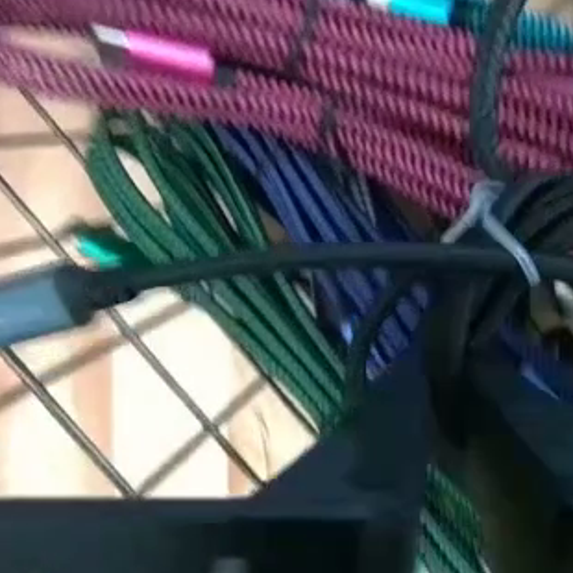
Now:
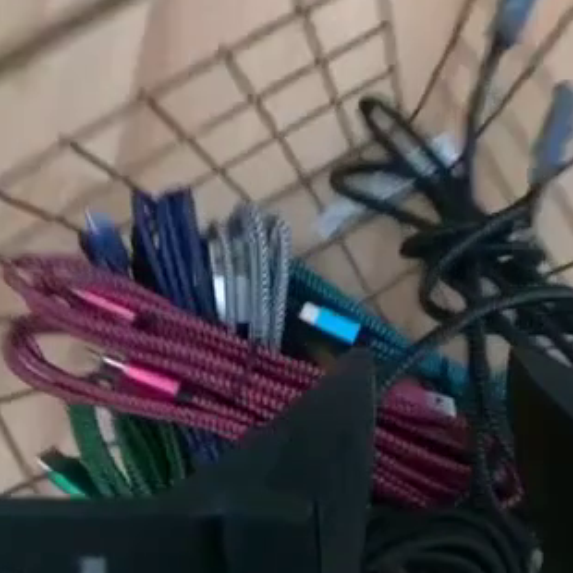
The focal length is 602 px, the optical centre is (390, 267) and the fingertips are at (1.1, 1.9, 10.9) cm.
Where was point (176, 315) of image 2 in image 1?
out of view
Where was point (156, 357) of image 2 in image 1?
[169, 15]
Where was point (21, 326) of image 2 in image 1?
out of view
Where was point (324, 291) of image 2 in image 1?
out of view
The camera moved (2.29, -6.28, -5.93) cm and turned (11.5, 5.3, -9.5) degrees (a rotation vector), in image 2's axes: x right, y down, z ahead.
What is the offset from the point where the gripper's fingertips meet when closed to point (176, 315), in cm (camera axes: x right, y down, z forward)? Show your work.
In image 1: out of view, so can't triangulate
Estimated depth: about 19.2 cm
Right of the camera = (x - centre x) * depth / focal length = (176 - 390) * 19.2 / 602 = -6.8 cm
Down from the camera = (y - centre y) * depth / focal length = (315 - 267) * 19.2 / 602 = 1.5 cm
Offset = (right, down, depth) - fingertips = (-6.8, 1.5, 19.2) - (1.1, 1.9, 10.9) = (-7.9, -0.4, 8.3) cm
Would the fingertips close on that exact spot? no
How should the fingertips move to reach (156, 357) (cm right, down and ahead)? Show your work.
In image 1: (169, 15)
Lens distortion: small
Corrected for the turn = (169, 15) rotated by (-11.5, -5.3, 9.5) degrees = (155, 106)
Parallax in y = 106 - 357 = -251 px
Pixels from centre = 106 - 267 = -161 px
Depth = (focal length * move down - pixels from centre * move ahead) / parallax = (602 * (-6.28) - (-161) * (-5.93)) / (-251) = (-3780.56 - 954.73) / (-251) = -4735.29 / (-251) = 18.9 cm
Right of the camera = (x - centre x) * depth / focal length = (156 - 390) * 18.9 / 602 = -7.3 cm
Down from the camera = (y - centre y) * depth / focal length = (357 - 267) * 18.9 / 602 = 2.8 cm
Offset = (right, down, depth) - fingertips = (-7.3, 2.8, 18.9) - (1.1, 1.9, 10.9) = (-8.4, 0.9, 8.0) cm
Would the fingertips close on that exact spot? no
